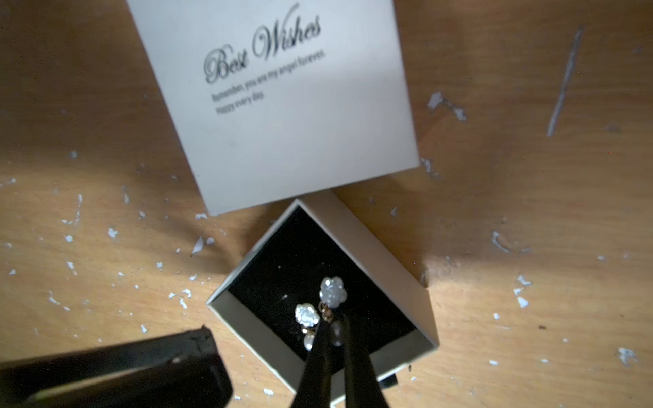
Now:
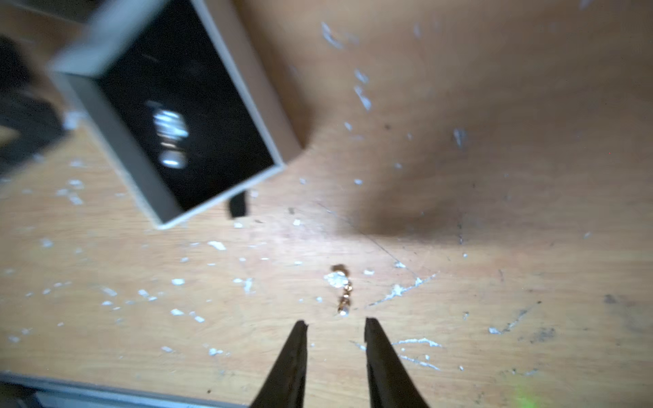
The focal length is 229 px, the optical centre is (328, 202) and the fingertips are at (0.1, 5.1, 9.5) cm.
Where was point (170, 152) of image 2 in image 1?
[311, 336]
